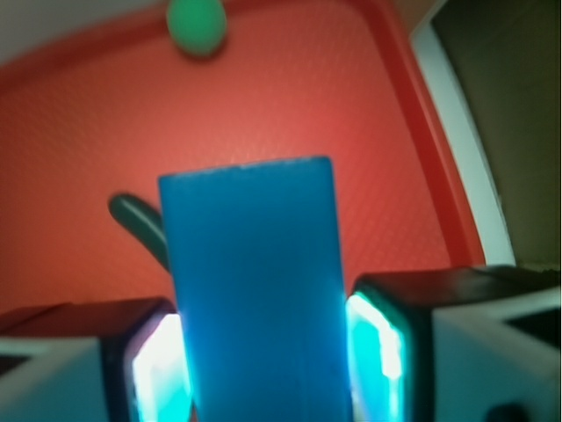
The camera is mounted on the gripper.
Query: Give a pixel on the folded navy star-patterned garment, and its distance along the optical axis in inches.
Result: There isn't a folded navy star-patterned garment in this view.
